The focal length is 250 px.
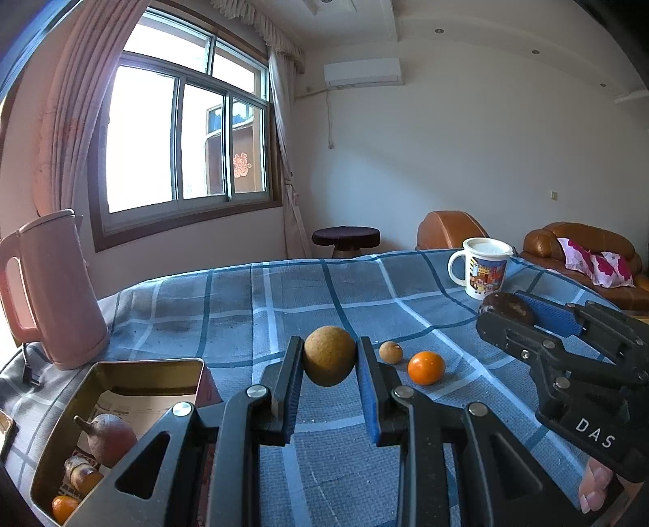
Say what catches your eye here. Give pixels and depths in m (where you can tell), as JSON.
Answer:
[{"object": "blue checked tablecloth", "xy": [324, 292], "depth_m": 0.406}, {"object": "brownish pear-shaped fruit", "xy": [109, 437]}, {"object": "small tan fruit", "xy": [390, 351], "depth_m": 0.256}, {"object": "cartoon mug", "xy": [484, 272], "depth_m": 0.369}, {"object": "open gold tin", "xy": [121, 371], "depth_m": 0.185}, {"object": "round tan fruit", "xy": [329, 360], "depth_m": 0.103}]

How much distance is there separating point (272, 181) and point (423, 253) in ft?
6.98

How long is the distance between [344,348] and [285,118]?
2508 mm

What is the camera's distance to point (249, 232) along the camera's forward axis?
1938mm

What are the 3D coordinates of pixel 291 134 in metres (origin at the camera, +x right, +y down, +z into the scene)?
(-0.350, -1.453, 2.186)

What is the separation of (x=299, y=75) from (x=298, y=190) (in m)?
1.41

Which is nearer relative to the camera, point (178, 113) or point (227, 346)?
point (227, 346)

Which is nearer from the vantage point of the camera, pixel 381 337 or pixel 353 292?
pixel 381 337

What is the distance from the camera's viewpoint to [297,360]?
101mm

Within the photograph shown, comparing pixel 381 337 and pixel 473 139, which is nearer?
pixel 381 337

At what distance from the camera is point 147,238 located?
1014 mm

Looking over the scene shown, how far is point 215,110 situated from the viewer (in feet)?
4.73

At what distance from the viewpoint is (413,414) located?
0.216 ft

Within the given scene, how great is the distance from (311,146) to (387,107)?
91.7 cm

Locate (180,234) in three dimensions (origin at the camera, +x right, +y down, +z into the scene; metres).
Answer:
(-0.834, -0.258, 1.239)

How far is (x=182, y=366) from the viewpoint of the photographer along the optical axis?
0.20 metres

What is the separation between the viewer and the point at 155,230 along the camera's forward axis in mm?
1057

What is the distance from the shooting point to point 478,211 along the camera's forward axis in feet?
7.01
